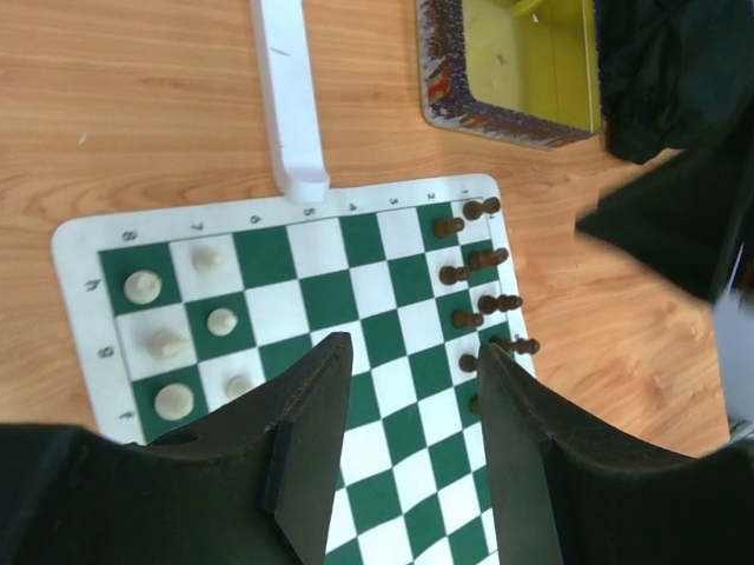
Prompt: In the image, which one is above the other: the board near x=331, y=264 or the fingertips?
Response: the board near x=331, y=264

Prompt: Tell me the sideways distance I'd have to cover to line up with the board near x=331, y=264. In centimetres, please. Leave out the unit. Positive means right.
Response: -6.1

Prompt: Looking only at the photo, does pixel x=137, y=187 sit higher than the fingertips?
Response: yes

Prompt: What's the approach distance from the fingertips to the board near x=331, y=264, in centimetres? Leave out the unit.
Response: 16.0

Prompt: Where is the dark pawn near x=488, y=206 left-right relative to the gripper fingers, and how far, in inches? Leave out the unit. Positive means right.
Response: 2.2

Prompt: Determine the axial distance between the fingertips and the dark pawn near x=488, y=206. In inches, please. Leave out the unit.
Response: 9.3

